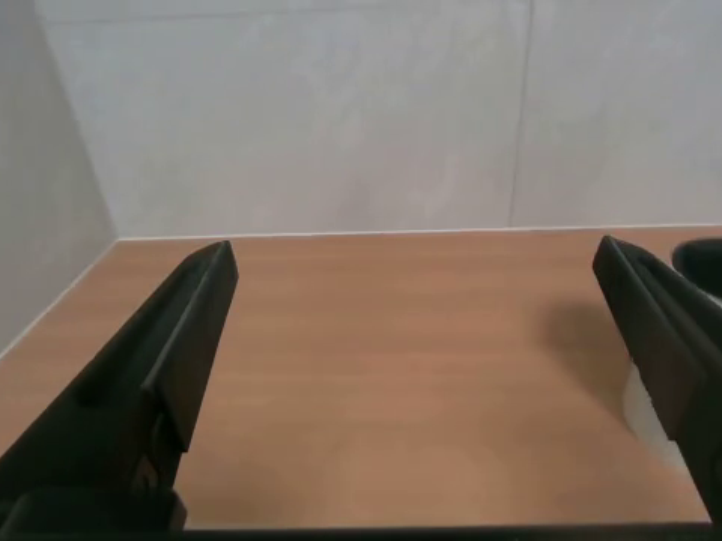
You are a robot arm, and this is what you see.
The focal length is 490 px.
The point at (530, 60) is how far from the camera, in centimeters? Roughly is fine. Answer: 78
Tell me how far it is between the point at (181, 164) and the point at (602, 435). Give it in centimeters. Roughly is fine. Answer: 80
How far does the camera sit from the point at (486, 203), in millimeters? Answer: 922
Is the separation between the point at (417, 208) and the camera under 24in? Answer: No
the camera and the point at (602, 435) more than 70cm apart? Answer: No
